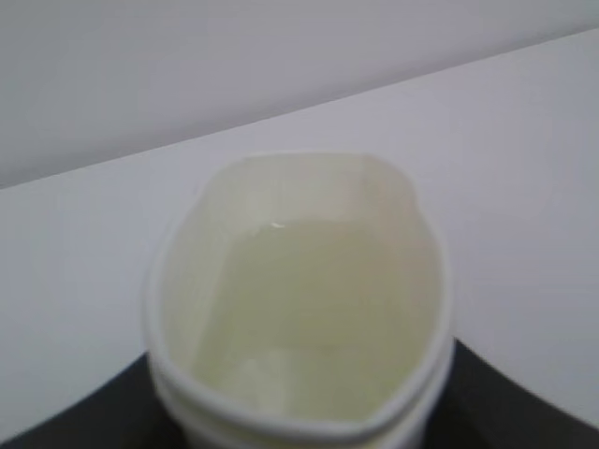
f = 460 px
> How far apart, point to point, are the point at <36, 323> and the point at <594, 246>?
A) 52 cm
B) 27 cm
B
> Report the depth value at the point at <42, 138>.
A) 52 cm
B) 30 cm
B
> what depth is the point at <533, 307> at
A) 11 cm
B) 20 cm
B
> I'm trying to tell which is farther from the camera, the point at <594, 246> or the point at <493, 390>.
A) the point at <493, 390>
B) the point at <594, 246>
B
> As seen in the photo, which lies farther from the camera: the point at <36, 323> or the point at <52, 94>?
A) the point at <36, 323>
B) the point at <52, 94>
B
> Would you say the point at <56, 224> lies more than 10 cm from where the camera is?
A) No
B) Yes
B
